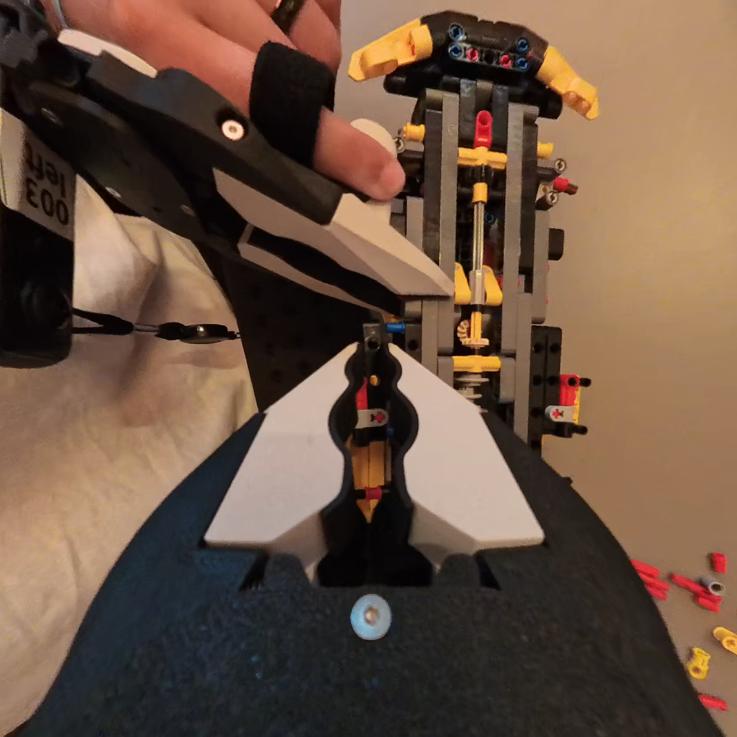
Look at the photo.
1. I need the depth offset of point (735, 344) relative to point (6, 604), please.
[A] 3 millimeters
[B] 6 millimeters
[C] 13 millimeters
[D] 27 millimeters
D
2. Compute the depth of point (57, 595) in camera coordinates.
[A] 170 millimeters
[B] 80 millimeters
A
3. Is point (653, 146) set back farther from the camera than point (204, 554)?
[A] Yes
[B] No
A
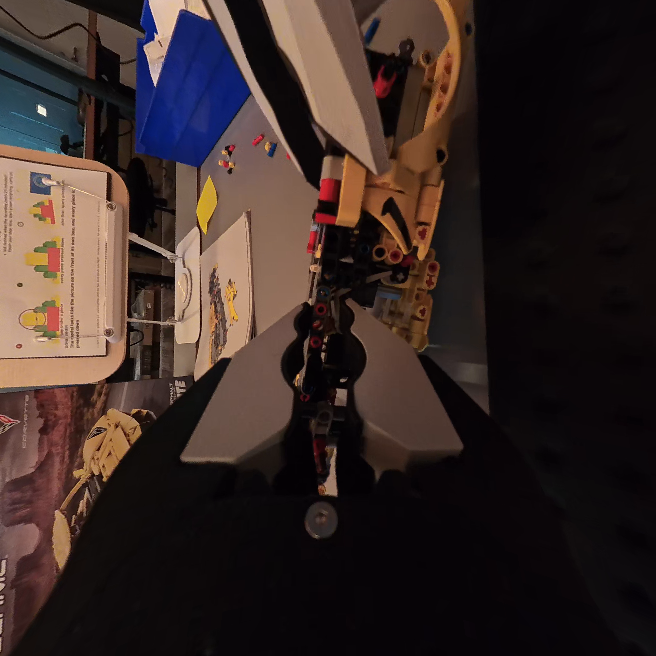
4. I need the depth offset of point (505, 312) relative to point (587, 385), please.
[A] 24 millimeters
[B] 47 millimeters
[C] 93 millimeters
A
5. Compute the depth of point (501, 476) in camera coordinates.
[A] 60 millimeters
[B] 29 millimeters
A
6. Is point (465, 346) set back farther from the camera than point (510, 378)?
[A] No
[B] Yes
B
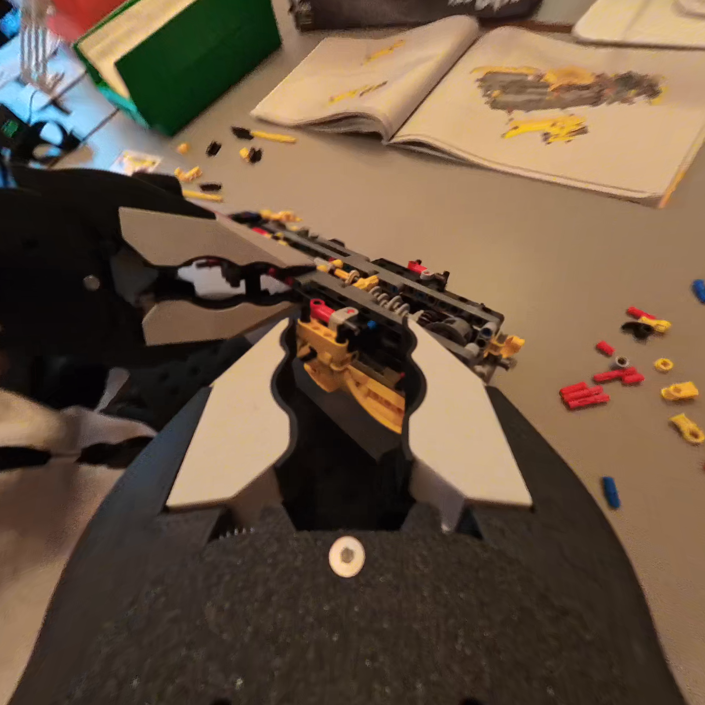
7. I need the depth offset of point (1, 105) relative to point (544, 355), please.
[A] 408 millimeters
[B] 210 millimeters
A
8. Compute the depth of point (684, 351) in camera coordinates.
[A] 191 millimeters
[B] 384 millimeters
A
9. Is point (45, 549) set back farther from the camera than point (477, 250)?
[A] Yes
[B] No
B
